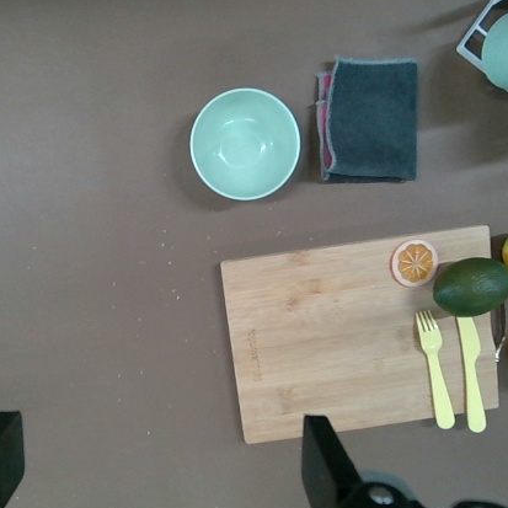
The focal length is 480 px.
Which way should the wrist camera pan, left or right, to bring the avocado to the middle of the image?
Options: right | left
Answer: right
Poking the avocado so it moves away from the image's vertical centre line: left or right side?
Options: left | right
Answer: left
